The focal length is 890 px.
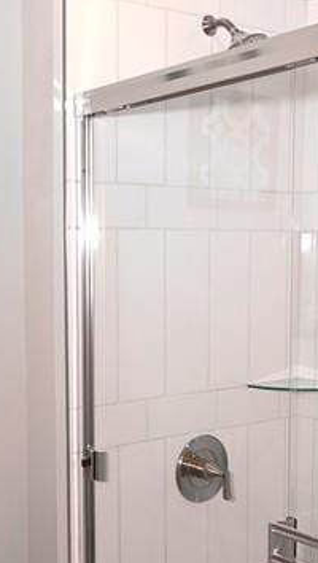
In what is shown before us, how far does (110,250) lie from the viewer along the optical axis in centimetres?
196

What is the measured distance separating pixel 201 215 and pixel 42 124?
0.44m

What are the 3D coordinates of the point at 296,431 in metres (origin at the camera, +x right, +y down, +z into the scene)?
(0.25, 0.27, 1.61)

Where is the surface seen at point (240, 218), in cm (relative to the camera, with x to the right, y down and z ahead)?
(16, -12, 173)

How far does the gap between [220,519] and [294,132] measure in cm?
78

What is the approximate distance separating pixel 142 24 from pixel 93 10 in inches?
5.6

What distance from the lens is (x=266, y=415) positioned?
1703 mm

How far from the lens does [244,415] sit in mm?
1758

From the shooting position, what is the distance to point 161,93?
1.82 metres

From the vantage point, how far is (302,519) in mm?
1599

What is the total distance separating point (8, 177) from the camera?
80.2 inches

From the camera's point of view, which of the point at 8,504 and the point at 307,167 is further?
the point at 8,504

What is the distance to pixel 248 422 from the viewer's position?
5.73 feet

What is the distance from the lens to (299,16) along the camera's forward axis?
8.09 feet

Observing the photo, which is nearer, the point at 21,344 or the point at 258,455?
the point at 258,455

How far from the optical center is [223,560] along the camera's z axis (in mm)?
1793

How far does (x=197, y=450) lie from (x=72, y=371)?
0.35m

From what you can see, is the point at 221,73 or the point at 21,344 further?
the point at 21,344

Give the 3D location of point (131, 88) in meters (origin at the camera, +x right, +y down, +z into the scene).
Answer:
(-0.06, -0.40, 1.86)

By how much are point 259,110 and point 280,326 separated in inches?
15.6

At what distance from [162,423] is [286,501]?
1.19ft
